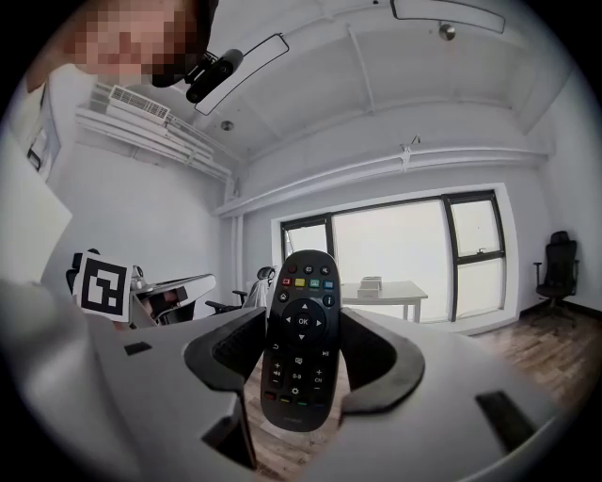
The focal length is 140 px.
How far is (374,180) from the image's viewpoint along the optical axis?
1.615 metres

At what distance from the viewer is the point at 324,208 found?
6.354 ft

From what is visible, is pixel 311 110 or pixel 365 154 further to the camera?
pixel 311 110

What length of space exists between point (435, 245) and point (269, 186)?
2.331m

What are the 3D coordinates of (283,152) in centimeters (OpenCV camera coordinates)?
(-34.1, -151.8, 222.7)

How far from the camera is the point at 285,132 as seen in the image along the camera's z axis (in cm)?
214.3

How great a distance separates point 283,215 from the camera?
2235 mm

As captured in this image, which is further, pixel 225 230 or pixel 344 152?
pixel 225 230

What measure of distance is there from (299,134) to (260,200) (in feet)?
4.364

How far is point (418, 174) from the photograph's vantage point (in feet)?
4.443

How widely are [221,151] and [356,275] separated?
3312 millimetres

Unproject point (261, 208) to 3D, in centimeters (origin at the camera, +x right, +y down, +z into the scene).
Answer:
(-74.8, -56.2, 248.6)

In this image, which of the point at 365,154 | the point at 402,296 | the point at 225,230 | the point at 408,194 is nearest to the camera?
the point at 402,296

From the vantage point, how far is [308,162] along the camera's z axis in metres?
1.961

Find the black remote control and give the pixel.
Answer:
[302, 358]

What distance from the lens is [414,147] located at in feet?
3.176

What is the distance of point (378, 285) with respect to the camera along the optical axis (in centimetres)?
115.3

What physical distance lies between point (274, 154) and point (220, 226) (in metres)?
1.714
